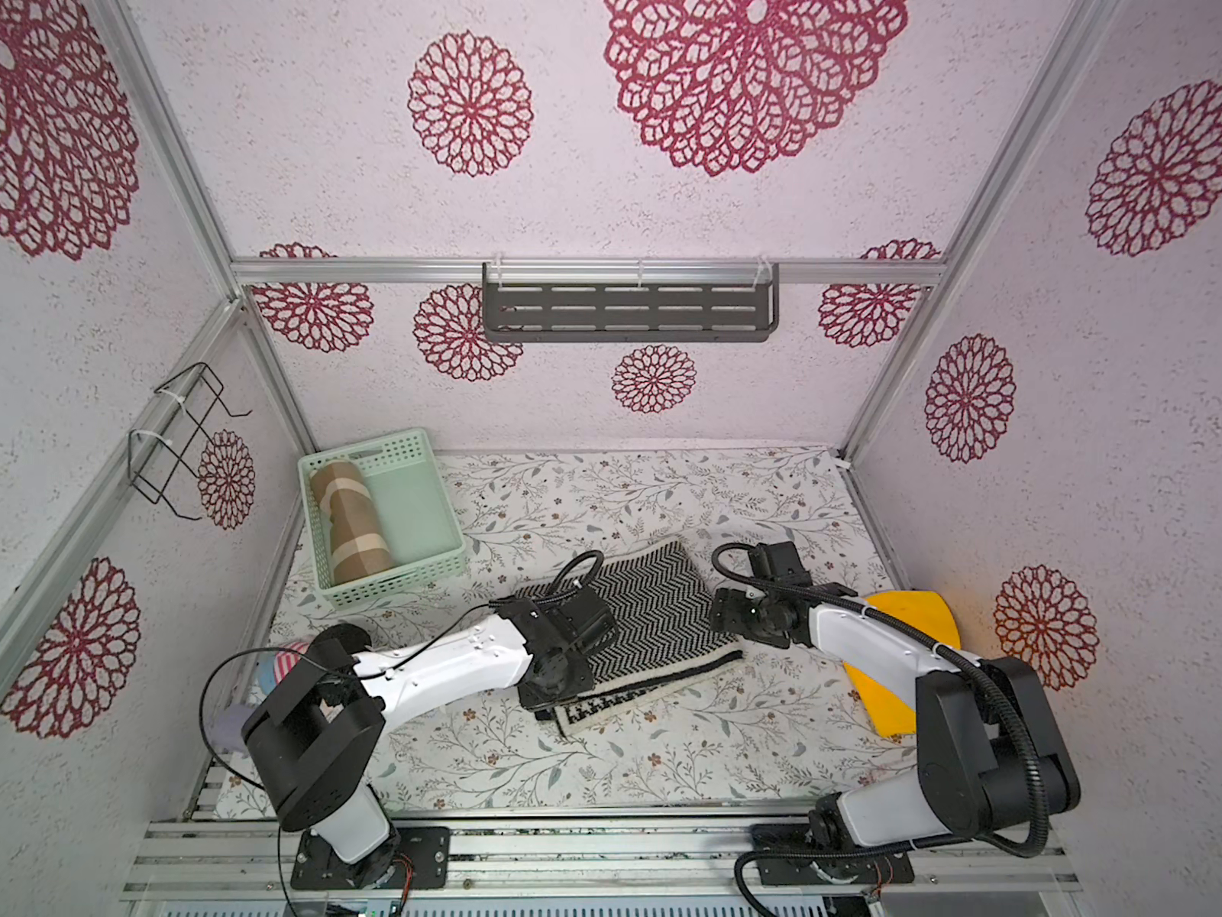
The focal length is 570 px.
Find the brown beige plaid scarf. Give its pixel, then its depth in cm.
(359, 545), 100.3 cm
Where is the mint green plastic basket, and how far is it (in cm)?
(379, 518), 116.0 cm
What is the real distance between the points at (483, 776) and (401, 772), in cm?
11.9
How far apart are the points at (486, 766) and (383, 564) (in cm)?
37.8
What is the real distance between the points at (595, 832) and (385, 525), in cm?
67.1
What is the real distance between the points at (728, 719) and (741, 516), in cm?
41.5
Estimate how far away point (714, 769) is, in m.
0.83
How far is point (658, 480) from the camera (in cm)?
120.2
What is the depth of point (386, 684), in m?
0.47
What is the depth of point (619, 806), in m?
0.81
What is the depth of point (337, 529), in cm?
104.5
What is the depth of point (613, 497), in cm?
117.7
